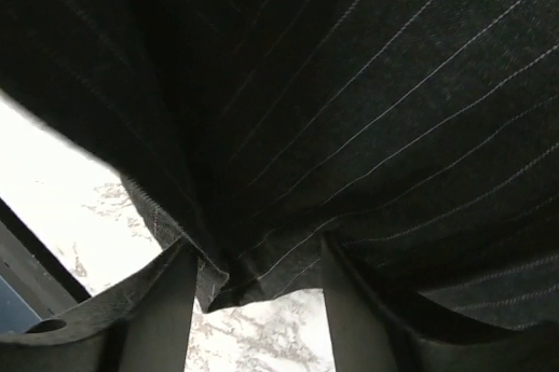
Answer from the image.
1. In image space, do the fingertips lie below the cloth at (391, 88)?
yes
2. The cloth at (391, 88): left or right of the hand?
right
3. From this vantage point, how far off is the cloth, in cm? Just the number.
9.9
